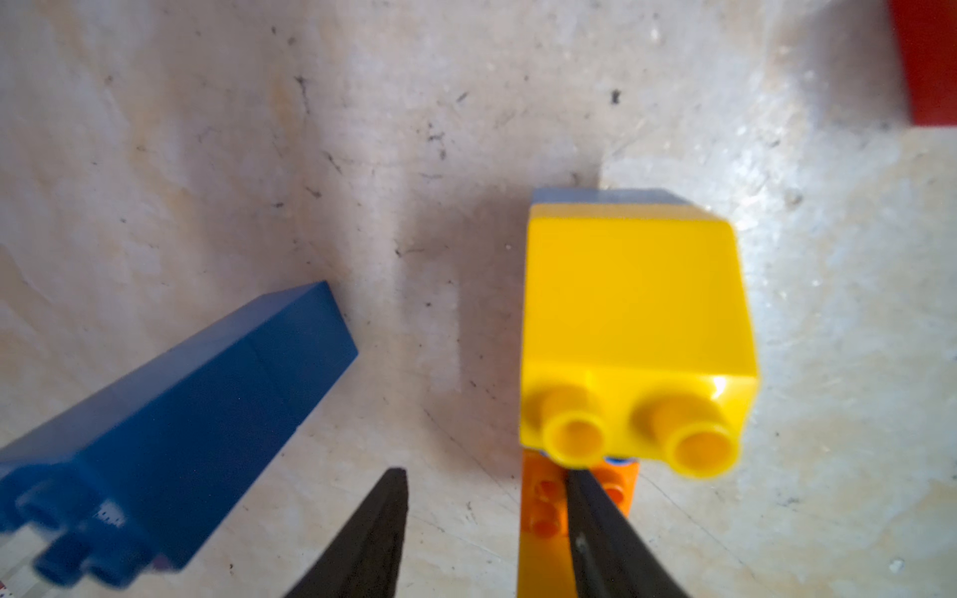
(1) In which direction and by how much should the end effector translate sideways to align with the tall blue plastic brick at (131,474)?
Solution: Just about 0.067 metres left.
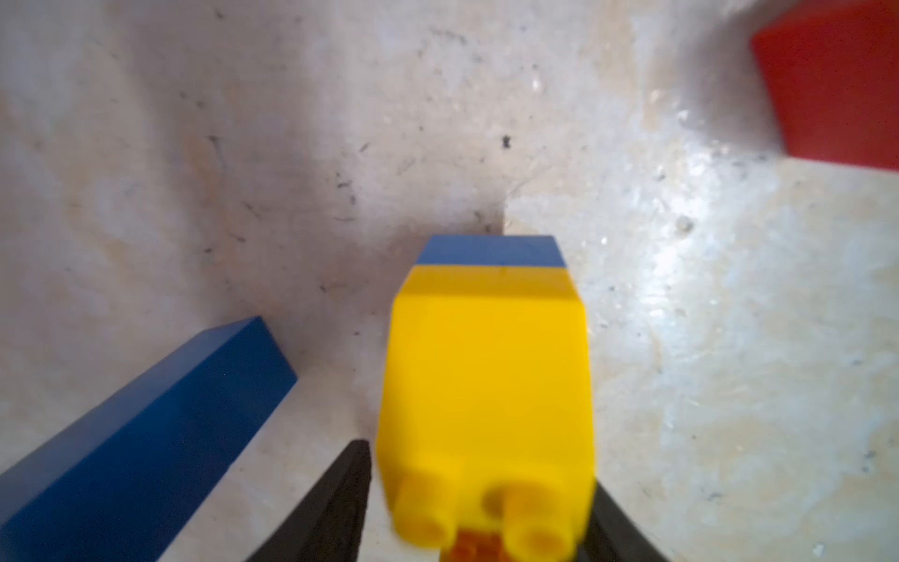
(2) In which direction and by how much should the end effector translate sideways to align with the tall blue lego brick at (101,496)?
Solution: Just about 0.082 metres left.
